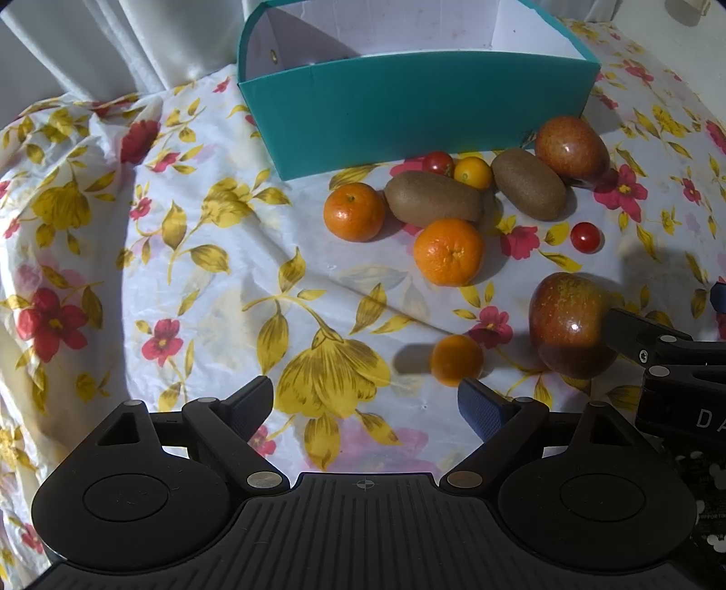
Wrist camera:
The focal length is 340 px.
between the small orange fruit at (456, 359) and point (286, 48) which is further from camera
Looks like point (286, 48).
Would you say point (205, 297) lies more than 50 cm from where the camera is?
Nope.
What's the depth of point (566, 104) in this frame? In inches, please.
I'd say 8.5 in.
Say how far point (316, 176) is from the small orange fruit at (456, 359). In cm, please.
It comes to 19.2 cm.
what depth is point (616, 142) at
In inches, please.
I'd say 10.7 in.
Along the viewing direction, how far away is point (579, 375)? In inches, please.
About 6.5 in.
